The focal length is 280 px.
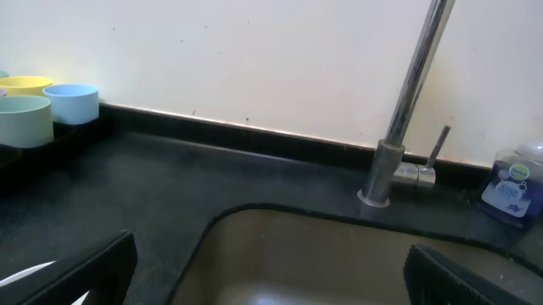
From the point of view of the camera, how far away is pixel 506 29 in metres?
0.411

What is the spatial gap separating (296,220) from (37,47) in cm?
54.1

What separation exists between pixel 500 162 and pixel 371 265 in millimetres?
262

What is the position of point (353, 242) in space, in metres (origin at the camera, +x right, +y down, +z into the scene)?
(0.116, 0.123, 0.388)

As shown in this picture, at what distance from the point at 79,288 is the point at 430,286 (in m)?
0.097

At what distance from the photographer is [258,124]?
50.9 cm

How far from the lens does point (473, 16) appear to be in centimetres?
40.8

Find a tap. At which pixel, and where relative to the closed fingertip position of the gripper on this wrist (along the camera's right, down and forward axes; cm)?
[407, 110], offset (18.1, -9.3, 26.7)

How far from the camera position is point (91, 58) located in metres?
0.489

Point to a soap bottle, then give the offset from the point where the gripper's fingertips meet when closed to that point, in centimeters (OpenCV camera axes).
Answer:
[513, 186], offset (36.6, 1.3, 31.7)

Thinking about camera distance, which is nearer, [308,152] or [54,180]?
[54,180]

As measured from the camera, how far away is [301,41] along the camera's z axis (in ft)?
1.458

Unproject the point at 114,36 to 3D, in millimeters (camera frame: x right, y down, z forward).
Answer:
(-266, -203, 470)

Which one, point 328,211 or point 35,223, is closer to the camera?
point 35,223

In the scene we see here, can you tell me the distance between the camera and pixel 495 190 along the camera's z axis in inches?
17.15

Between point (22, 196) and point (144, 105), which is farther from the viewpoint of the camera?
point (144, 105)

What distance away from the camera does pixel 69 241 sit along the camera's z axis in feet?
0.923

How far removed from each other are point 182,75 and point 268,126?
0.574 ft

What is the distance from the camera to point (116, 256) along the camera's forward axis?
8.4cm
